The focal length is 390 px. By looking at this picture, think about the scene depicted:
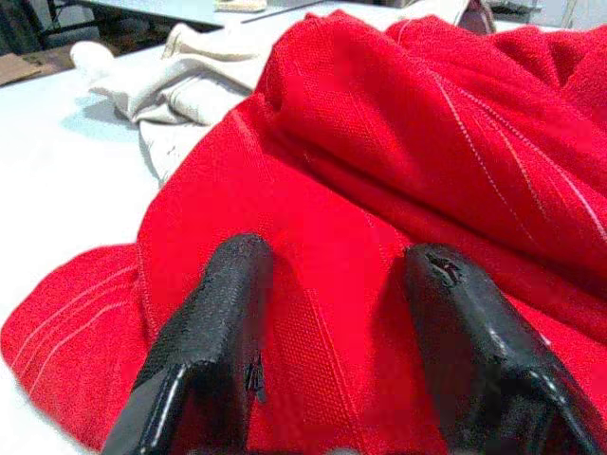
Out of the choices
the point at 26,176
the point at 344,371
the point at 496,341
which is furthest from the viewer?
the point at 26,176

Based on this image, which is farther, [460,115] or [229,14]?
[229,14]

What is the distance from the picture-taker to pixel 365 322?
0.094m

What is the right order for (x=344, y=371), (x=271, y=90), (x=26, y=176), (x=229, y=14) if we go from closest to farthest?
(x=344, y=371), (x=271, y=90), (x=26, y=176), (x=229, y=14)

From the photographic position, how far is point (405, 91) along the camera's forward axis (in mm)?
98

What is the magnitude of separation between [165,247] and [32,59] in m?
1.225

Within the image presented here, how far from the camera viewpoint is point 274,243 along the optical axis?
0.113m

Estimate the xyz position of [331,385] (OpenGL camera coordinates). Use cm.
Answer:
(0.6, -3.5, -8.6)

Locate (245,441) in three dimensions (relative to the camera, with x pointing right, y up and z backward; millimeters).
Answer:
(-12, -41, -74)

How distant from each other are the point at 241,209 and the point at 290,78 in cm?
4.4

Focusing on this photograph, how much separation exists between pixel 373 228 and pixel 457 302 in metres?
0.043

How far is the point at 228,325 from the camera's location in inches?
2.51

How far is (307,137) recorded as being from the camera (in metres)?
0.117

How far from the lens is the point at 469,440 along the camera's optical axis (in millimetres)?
65

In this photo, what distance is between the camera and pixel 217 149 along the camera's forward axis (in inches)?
5.56

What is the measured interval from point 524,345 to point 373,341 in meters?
0.037

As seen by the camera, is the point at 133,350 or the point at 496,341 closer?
the point at 496,341

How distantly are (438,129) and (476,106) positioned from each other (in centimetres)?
1.1

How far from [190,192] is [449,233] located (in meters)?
0.088

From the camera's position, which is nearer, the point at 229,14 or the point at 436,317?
the point at 436,317

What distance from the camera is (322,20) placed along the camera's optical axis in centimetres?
11.5

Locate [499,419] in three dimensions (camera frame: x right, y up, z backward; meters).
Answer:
(0.030, -0.030, -0.060)

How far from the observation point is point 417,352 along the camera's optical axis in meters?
0.090
